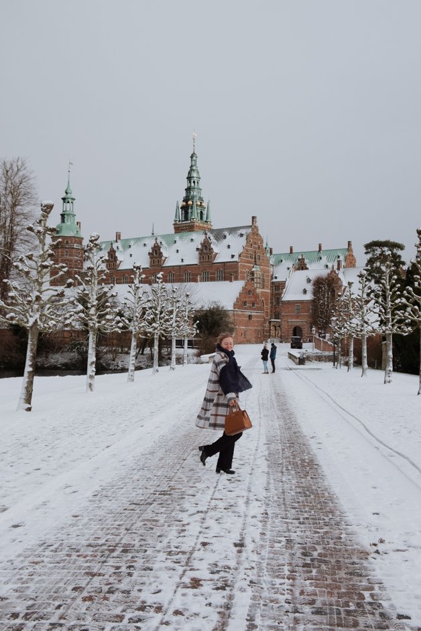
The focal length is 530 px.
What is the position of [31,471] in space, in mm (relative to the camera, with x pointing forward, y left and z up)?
(7223, 2466, -2153)

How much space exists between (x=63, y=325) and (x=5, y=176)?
770 inches

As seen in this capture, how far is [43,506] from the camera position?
18.5 ft

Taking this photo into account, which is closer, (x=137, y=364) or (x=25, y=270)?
(x=25, y=270)

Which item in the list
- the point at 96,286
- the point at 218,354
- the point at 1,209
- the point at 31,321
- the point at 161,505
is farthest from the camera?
the point at 1,209

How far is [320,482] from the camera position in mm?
6703

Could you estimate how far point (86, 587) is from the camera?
382cm

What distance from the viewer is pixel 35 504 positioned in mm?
5711

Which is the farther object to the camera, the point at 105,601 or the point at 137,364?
the point at 137,364

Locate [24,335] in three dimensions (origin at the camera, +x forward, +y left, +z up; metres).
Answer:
(46.00, 16.29, -1.73)

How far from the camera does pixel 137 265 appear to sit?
97.2 ft

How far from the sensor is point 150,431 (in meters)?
10.5

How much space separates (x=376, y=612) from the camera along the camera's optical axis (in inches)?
139

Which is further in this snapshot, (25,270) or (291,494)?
(25,270)

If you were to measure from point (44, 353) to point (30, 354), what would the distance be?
38.1 meters

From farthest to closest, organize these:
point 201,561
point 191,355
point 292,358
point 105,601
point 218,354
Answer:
1. point 191,355
2. point 292,358
3. point 218,354
4. point 201,561
5. point 105,601

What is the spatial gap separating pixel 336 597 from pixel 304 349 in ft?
213

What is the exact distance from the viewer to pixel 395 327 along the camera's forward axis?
90.9 feet

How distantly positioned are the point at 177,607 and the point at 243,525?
1.64m

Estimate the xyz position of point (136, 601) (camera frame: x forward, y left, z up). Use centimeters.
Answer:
(362, 51, -197)

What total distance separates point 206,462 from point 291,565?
3.74m

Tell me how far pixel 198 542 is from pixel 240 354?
6082 cm

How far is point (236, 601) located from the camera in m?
3.63
